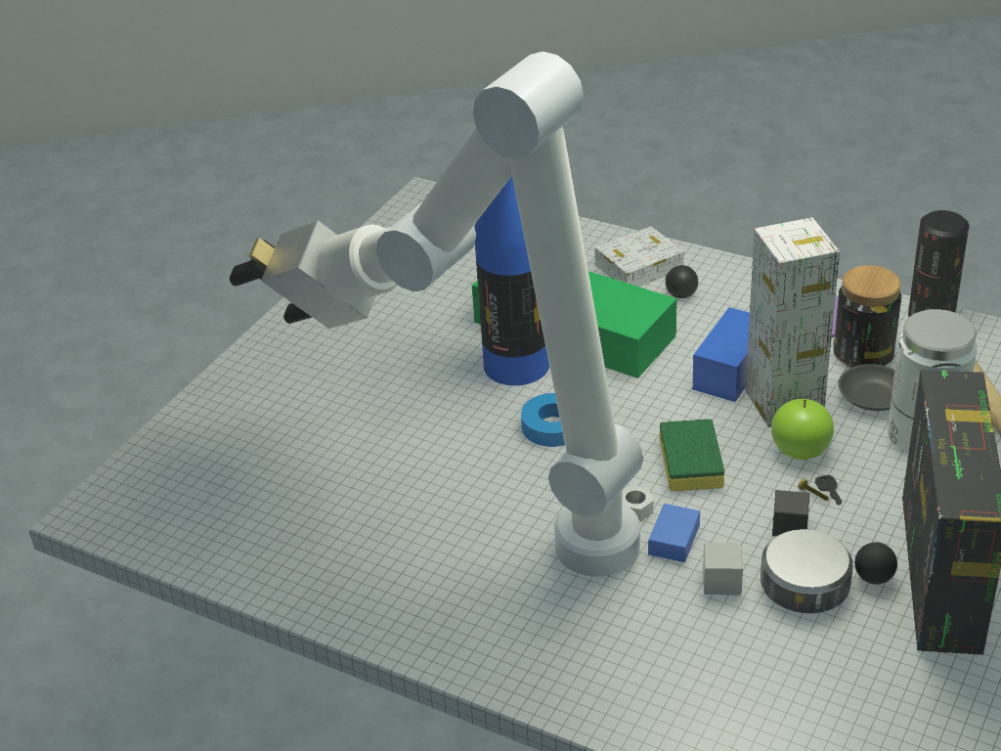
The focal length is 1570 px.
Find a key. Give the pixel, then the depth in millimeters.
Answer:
(828,486), 1607 millimeters

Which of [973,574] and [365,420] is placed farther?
[365,420]

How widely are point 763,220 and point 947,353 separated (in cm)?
204.2

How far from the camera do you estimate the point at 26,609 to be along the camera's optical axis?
270.5 centimetres

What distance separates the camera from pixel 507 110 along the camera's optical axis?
1261 millimetres

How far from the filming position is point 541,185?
130.4 centimetres

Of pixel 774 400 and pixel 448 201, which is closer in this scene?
pixel 448 201

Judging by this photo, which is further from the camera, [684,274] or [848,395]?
[684,274]

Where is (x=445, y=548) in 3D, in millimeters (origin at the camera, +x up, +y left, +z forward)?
(-172, 55, 1569)

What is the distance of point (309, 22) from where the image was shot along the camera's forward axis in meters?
3.967

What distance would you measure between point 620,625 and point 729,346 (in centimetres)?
39.2

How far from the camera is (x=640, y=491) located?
5.233ft

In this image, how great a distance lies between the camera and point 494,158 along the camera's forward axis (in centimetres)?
131.4

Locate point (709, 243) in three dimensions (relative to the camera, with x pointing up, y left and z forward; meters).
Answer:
(0.293, -0.464, 3.496)

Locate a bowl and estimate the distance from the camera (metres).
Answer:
(868, 386), 1.730 metres

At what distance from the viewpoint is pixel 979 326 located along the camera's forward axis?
5.951 feet

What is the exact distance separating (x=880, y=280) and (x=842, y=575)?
0.399 m

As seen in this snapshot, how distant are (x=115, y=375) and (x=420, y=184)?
131.3 centimetres

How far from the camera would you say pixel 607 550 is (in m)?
1.505
